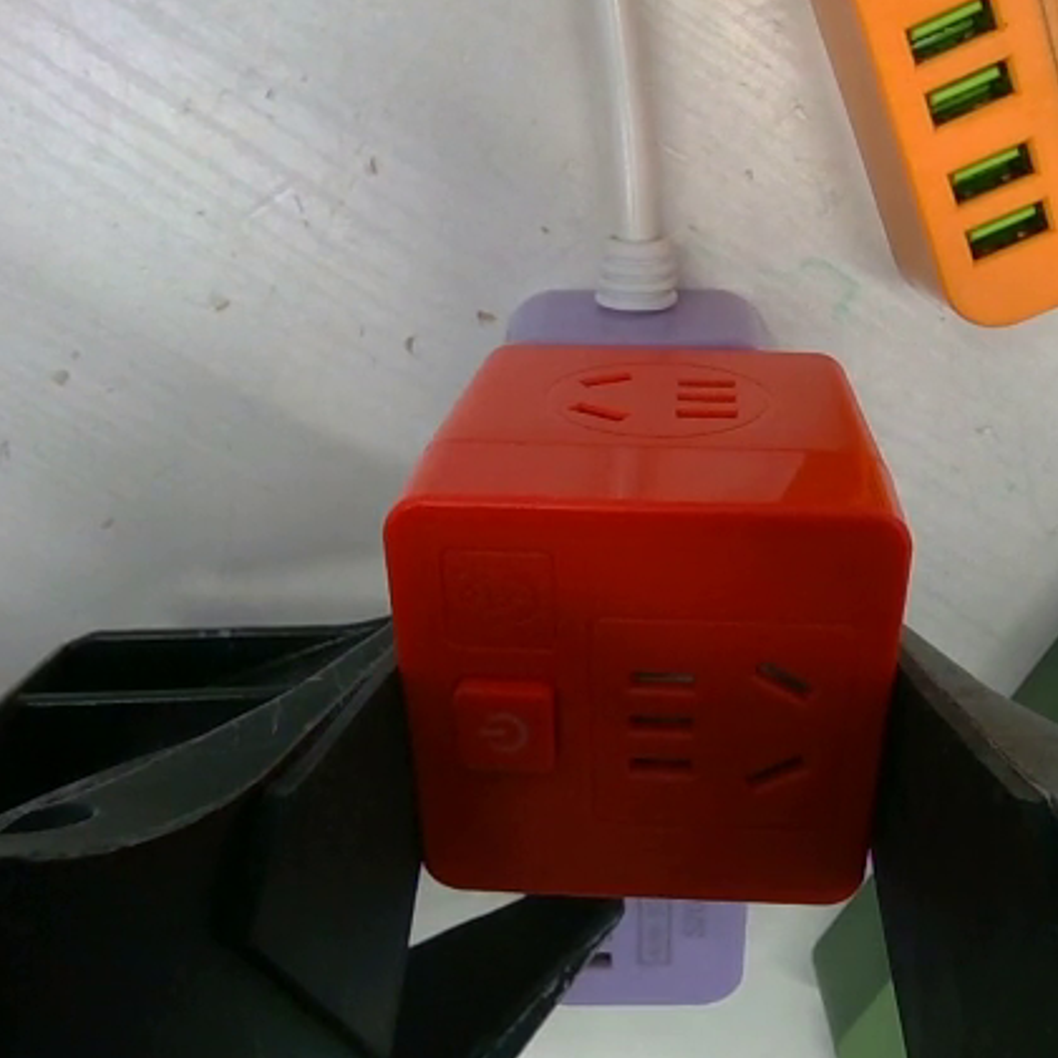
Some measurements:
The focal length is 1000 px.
Q1. Compare the red cube adapter seen at (648, 545) with the lavender socket strip seen at (676, 953): which one is closer to the camera?
A1. red cube adapter

Q2. Estimate the camera's range to the orange USB strip seen at (1023, 46). (in centimeters) Leave out the unit.
A2. 14.1

Q3. Is the red cube adapter seen at (648, 545)'s width under 9 cm? (Y/N)
A3. Y

